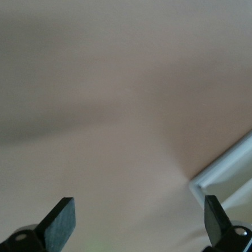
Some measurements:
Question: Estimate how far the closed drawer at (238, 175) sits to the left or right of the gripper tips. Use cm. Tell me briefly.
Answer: From here, 18.4 centimetres right.

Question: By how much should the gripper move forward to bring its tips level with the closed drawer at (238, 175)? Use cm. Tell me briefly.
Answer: 28.6 centimetres ahead.

